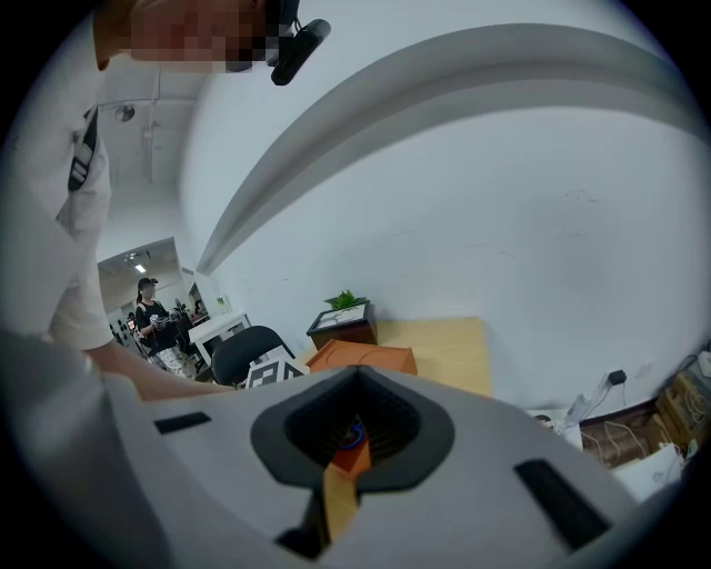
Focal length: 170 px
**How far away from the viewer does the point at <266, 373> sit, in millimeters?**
I'd estimate 184 millimeters.

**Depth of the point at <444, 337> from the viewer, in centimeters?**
It's about 45 centimeters away.

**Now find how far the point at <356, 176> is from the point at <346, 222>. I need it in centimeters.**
Around 17 centimeters, point to point.

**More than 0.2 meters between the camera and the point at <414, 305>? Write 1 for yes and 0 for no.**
1

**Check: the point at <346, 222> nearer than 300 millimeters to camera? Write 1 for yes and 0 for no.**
0

